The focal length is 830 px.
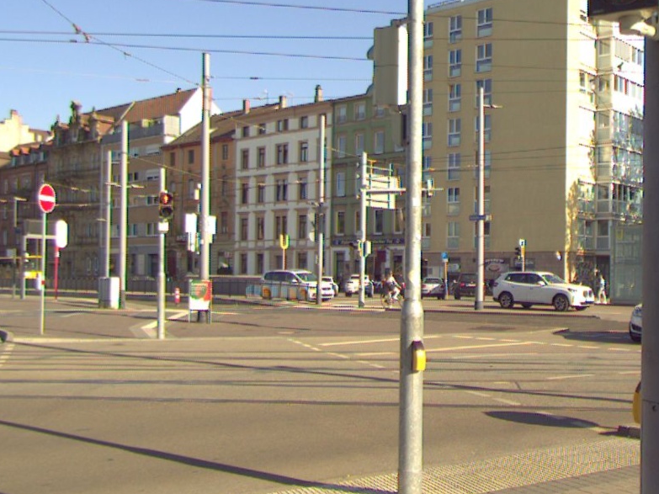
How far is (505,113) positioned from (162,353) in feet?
172

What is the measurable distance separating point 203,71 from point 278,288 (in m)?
22.2

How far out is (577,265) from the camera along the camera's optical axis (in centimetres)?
6113

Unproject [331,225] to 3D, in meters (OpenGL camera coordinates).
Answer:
(0.37, 1.86, -76.85)

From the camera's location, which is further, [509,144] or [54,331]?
[509,144]

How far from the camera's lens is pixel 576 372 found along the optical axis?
11.9 m

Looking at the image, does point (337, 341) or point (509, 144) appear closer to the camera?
point (337, 341)

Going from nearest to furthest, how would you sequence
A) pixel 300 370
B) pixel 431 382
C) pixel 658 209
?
pixel 658 209
pixel 431 382
pixel 300 370

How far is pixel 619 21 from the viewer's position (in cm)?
286

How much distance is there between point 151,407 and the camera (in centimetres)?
915

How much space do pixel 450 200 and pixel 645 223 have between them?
6475 centimetres

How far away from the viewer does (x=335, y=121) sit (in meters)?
76.7

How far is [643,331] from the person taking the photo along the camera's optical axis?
291 cm

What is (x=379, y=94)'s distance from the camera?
19.0 feet

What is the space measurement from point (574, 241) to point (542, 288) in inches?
1063

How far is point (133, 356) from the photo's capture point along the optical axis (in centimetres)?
1424

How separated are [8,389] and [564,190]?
5375cm

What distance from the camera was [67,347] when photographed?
52.1 ft

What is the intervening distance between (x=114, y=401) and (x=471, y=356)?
6.74 m

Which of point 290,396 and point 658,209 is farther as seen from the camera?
point 290,396

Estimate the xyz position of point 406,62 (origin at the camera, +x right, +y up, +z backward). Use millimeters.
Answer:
(535, 1195, -5607)

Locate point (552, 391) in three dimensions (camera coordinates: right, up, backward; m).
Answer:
(2.71, -1.69, -9.77)

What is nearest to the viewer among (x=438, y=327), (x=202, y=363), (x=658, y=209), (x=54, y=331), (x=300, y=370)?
(x=658, y=209)
